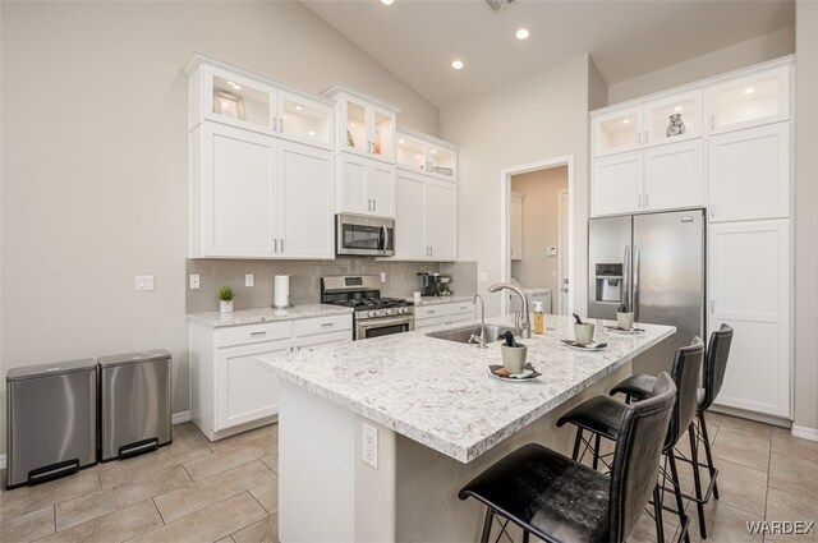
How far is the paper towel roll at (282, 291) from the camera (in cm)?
359.0
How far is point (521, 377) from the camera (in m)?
1.356
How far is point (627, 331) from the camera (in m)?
2.354
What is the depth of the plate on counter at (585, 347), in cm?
189.3
